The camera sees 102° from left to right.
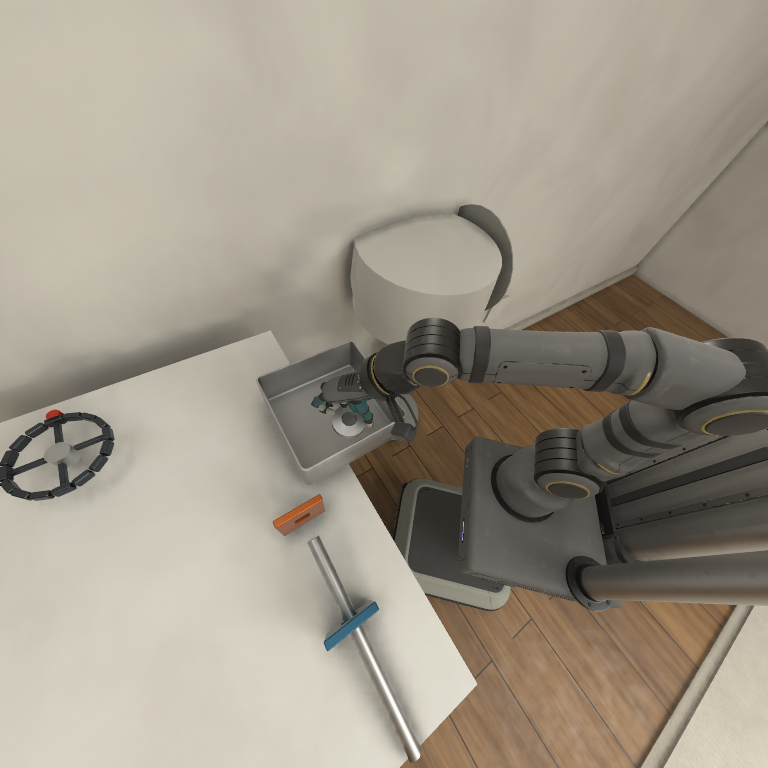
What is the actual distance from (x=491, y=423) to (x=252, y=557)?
1.560 m

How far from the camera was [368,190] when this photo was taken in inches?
31.69

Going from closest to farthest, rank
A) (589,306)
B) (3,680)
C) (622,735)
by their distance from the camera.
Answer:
1. (3,680)
2. (622,735)
3. (589,306)

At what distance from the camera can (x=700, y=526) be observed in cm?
47.4

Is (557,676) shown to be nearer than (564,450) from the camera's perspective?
No

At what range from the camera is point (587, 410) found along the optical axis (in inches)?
76.81

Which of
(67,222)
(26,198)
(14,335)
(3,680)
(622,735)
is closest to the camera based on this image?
(3,680)

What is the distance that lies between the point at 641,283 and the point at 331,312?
10.382 ft

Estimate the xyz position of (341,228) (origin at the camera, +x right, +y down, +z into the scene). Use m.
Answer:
(-0.117, -0.427, 0.845)

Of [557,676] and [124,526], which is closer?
[124,526]

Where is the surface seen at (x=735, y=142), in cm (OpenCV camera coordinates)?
(222.1, -152.6, 194.3)

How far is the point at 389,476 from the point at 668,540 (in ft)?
3.833

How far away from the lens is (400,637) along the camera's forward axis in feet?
1.571

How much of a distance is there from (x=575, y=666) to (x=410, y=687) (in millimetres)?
1277

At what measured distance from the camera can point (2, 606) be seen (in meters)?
0.448

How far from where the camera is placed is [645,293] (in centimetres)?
274.3

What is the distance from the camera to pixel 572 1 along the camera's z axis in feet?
2.396

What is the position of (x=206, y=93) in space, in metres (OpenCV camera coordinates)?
(-0.296, -0.484, 0.513)

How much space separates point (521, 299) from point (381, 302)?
1.419 m

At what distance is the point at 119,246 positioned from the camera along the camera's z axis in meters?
0.603

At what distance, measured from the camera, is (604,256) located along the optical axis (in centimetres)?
218.7

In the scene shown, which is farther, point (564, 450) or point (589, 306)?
point (589, 306)

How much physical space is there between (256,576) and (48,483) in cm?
40.9
